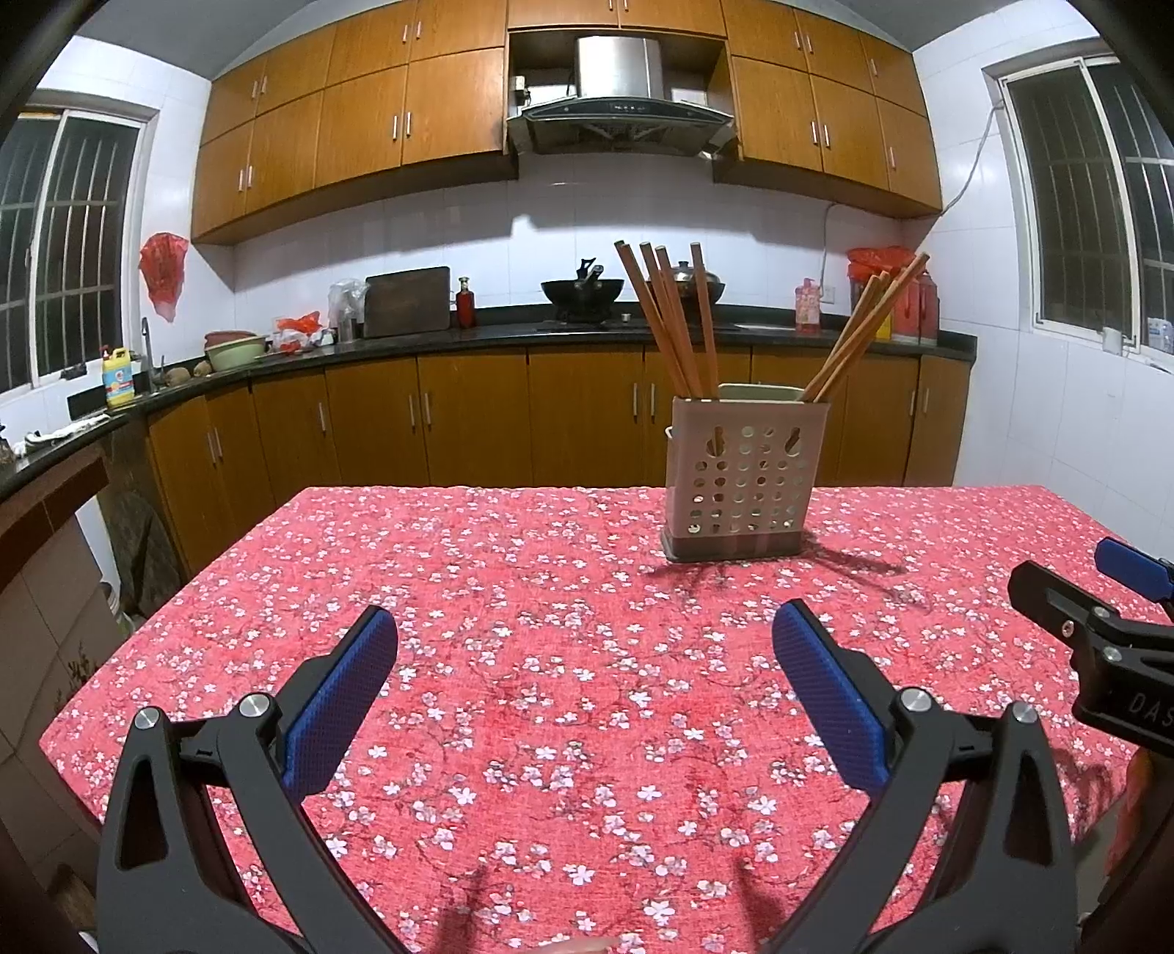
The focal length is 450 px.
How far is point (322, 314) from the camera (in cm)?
186.2
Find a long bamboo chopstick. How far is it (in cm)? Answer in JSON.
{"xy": [858, 343], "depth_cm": 28.4}
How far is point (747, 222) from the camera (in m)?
1.776
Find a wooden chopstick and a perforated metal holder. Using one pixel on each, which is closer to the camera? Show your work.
Wooden chopstick: pixel (646, 299), depth ≈ 29.6 cm
Perforated metal holder: pixel (743, 455), depth ≈ 34.8 cm
Compare the depths: 29.6 < 34.8
Closer to the camera: wooden chopstick
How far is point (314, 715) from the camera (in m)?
0.064
